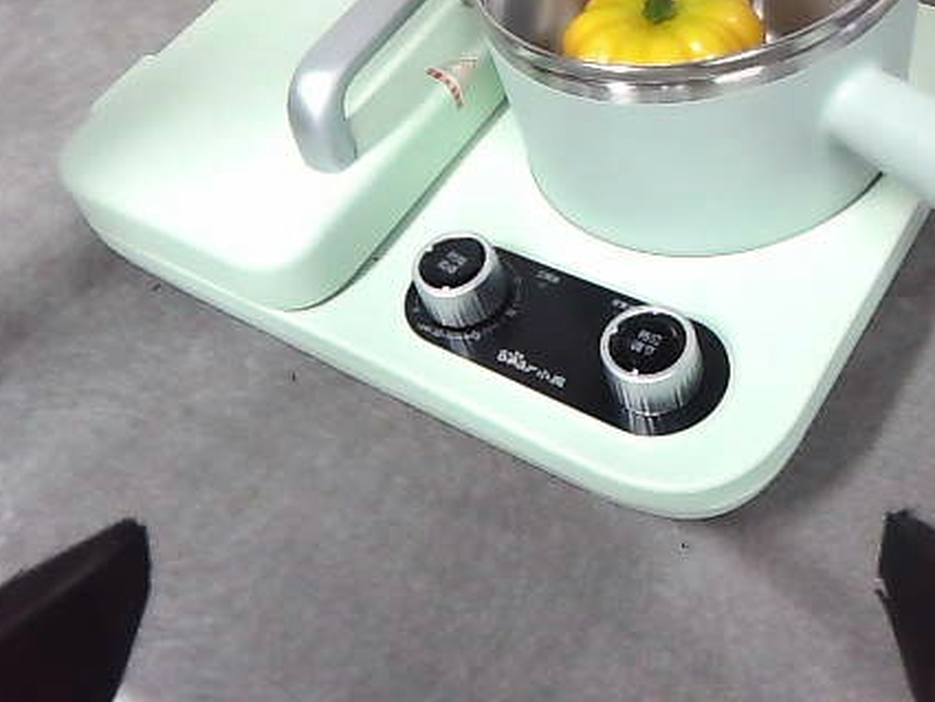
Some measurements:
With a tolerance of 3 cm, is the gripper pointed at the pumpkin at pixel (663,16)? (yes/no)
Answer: no
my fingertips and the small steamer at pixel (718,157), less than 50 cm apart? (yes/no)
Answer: yes
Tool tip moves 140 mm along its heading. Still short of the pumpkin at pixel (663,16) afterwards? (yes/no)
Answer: yes
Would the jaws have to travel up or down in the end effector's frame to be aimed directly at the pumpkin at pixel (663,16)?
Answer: up
